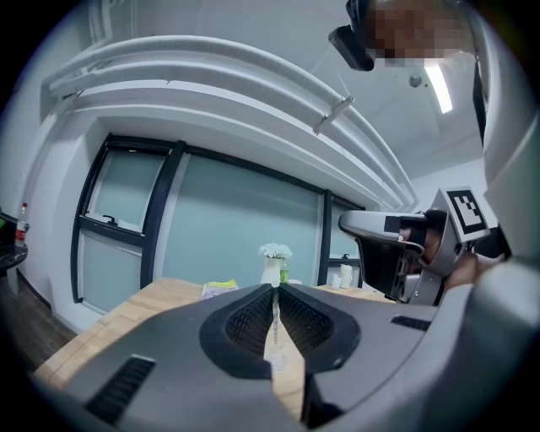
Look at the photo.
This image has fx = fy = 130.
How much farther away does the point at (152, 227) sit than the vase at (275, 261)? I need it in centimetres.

24.2

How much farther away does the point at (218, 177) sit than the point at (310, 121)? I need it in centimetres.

24.5

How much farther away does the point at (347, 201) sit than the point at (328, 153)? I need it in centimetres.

50.4

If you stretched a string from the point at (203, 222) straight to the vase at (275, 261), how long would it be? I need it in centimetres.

77.3

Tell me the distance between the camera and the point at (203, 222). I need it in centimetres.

98.0

